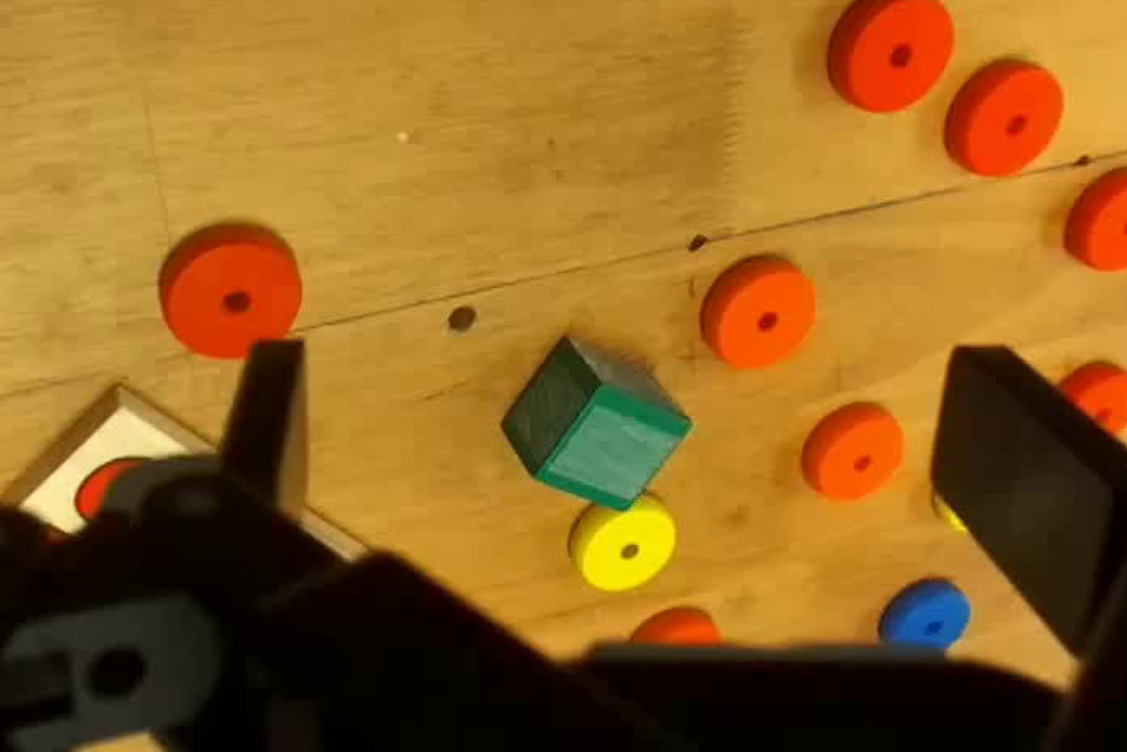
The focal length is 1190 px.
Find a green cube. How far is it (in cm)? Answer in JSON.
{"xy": [597, 432], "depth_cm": 35.0}
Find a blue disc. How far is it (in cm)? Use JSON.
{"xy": [924, 615], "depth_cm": 48.0}
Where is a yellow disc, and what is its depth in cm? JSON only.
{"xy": [626, 544], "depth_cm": 40.6}
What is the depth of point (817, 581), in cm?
46.1
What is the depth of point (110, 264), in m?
0.31
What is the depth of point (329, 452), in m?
0.36
